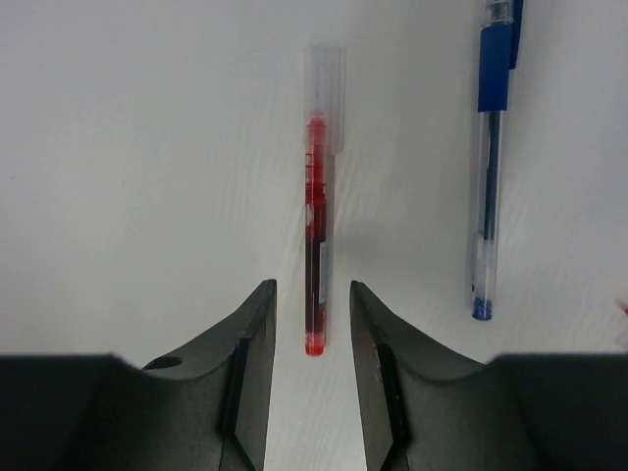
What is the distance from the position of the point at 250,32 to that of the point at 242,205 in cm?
7.9

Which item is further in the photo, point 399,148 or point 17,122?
point 17,122

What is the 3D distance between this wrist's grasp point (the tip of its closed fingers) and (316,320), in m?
0.044

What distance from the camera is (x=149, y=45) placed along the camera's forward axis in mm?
188

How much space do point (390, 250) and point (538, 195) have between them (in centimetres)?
6.3

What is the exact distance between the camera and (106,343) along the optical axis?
247 mm

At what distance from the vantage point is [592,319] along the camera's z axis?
152 mm

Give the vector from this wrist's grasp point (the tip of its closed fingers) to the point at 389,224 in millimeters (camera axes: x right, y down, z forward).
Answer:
(33, -26, 21)

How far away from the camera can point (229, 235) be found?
198mm

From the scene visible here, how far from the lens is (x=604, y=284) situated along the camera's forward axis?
0.485 feet

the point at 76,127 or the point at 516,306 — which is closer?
the point at 516,306

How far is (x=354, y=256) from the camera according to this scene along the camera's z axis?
17.9cm

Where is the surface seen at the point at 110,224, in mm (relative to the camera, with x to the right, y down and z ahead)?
(-121, -9, 223)

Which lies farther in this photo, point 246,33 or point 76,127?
point 76,127

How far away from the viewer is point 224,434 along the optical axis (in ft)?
0.210

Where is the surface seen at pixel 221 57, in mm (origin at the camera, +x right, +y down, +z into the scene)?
(-45, -85, 177)

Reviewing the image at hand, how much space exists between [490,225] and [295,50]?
0.110 m

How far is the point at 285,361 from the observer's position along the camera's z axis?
0.672 feet

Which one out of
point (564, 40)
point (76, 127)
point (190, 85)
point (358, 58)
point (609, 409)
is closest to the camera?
point (609, 409)

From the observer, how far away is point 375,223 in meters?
0.172

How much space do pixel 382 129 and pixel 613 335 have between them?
12.4cm

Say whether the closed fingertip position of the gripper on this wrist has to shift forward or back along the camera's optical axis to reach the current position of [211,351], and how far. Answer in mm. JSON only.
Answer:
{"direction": "back", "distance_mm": 68}

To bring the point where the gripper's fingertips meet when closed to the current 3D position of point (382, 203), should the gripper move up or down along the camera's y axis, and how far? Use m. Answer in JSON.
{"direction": "up", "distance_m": 0.035}

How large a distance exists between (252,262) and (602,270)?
0.152 meters

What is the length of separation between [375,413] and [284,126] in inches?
5.15

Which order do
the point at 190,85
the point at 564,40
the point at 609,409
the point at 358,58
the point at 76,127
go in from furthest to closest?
1. the point at 76,127
2. the point at 190,85
3. the point at 358,58
4. the point at 564,40
5. the point at 609,409

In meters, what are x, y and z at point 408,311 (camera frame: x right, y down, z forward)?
(0.042, 0.033, 0.176)
